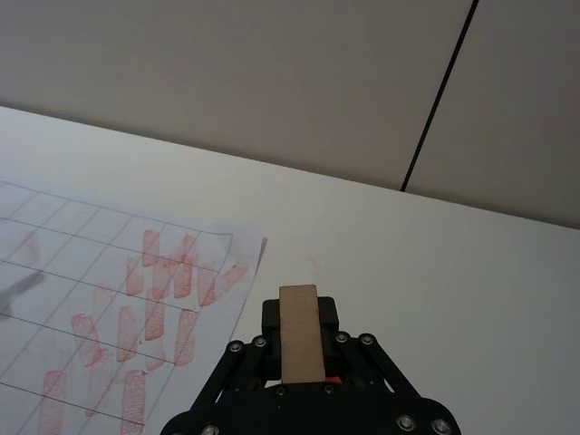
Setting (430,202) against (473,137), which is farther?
(430,202)

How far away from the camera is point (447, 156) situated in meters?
0.34

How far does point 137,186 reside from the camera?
34.9cm

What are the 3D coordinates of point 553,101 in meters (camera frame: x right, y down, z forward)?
(0.208, -0.092, 0.280)

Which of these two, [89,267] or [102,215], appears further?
[102,215]

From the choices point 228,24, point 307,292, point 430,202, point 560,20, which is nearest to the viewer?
point 307,292

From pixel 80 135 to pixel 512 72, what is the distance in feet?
1.39

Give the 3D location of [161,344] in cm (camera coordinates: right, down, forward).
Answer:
(-9.2, 9.1, 25.4)

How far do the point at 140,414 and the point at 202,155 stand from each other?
0.845 ft

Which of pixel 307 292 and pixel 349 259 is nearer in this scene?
pixel 307 292

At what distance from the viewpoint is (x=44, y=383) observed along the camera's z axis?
9.22 inches

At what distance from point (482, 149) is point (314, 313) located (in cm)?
25.5

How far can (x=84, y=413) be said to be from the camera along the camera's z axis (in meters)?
0.22

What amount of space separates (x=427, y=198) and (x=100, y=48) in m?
0.37

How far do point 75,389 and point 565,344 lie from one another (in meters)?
0.35

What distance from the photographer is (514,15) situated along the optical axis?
9.92 inches

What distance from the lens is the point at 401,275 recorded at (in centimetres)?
30.0

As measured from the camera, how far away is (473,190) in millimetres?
352

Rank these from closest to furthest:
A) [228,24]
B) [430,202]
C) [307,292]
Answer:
[307,292]
[228,24]
[430,202]

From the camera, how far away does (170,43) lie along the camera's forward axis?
0.34 m

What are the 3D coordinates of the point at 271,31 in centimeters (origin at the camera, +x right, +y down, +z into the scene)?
(-1.7, -16.2, 30.9)

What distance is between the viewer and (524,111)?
0.29 m

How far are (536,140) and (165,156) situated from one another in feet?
1.17
